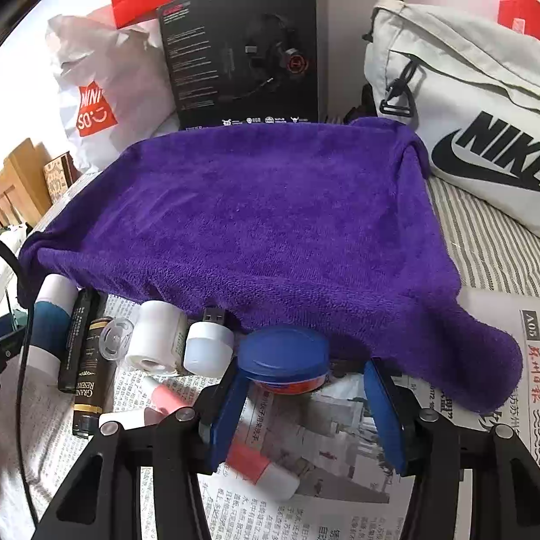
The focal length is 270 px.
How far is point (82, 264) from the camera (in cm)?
13.3
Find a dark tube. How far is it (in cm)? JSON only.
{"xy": [90, 382], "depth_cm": 11.0}
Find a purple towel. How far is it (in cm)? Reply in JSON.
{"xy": [257, 217], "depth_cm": 18.8}
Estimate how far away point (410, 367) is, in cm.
11.5
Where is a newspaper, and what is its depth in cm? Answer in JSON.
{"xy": [345, 519], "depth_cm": 8.3}
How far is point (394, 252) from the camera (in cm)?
16.3
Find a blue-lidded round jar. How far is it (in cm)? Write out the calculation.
Location: (284, 357)
Opposite edges: (236, 356), (329, 364)
Size in pixels = √((329 - 236)² + (364 - 356)²) = 93 px
True size ≈ 3.5 cm
Distance from the camera = focal length · true size / size in pixels = 270 · 3.5 / 93 = 10.2 cm
